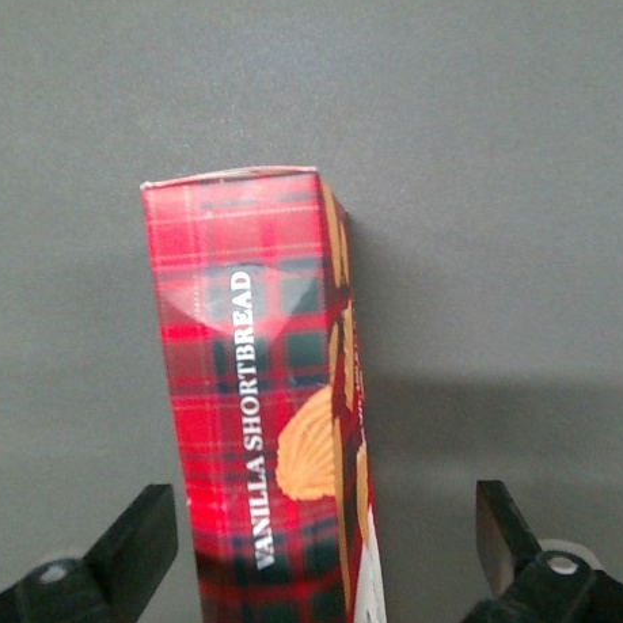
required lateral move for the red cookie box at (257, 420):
left
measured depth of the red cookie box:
11 cm
